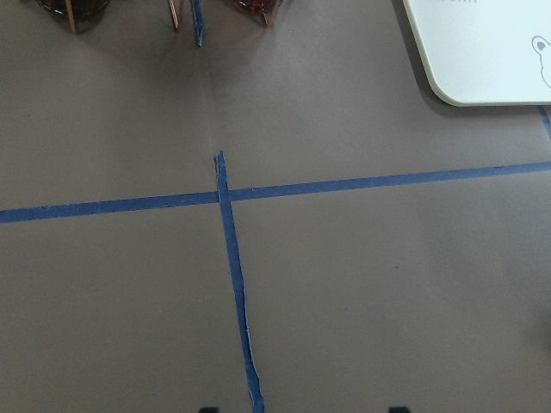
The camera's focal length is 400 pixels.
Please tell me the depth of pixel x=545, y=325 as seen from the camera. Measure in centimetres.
about 39.1cm
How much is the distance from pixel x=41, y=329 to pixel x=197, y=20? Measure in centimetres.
about 29.8cm
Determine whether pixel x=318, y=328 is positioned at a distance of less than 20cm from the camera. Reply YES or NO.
NO
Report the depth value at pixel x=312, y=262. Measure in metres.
about 0.343m
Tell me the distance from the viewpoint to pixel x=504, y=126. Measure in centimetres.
about 45.4cm
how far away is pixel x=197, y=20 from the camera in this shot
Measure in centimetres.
about 38.3cm
